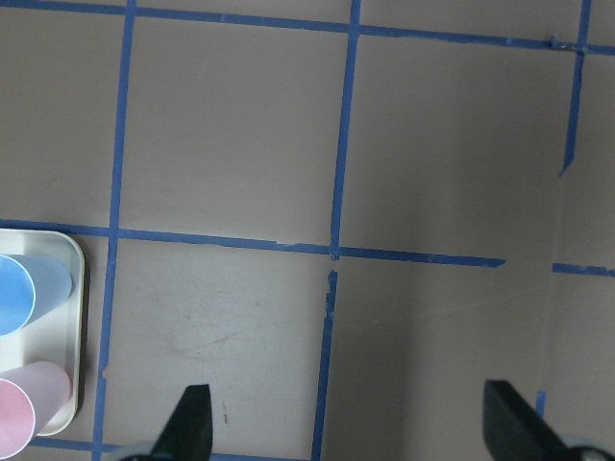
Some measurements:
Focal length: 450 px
The pink cup near (x=35, y=389) closer than 30 inches to the fingertips?
Answer: yes
